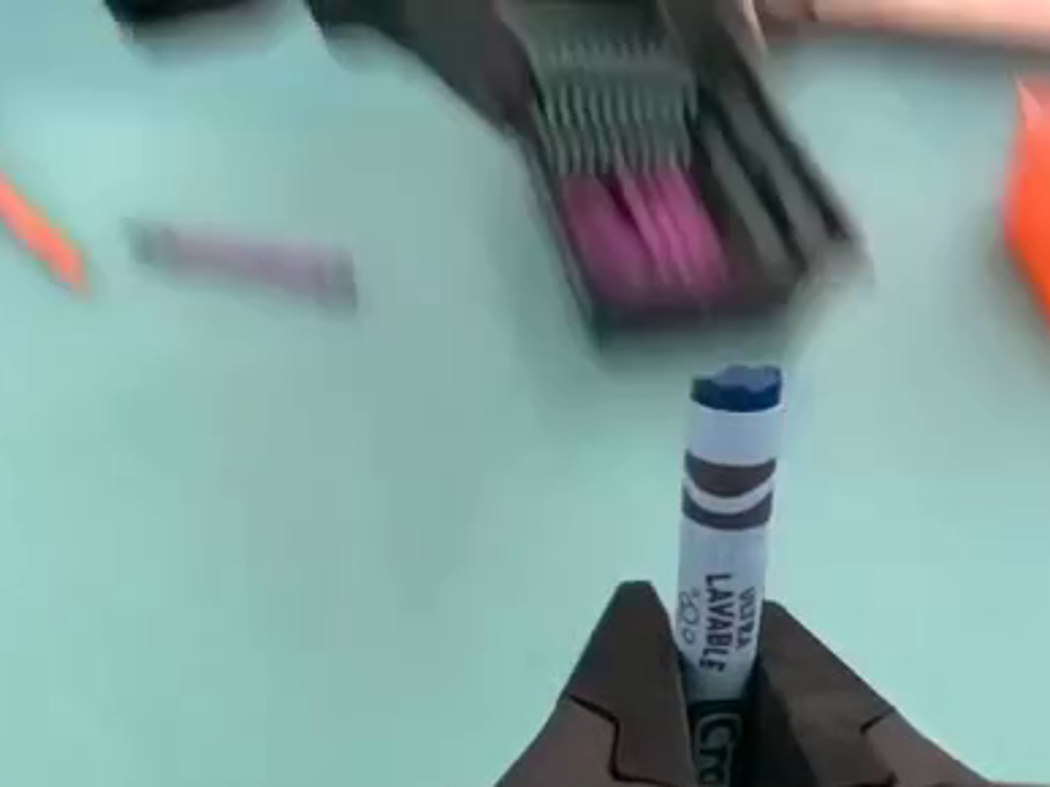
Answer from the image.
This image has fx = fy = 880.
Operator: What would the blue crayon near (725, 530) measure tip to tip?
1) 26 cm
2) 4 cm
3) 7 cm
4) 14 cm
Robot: 2
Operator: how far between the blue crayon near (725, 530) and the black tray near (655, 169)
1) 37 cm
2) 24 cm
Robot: 1
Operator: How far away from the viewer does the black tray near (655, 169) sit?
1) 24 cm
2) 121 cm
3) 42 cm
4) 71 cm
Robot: 3
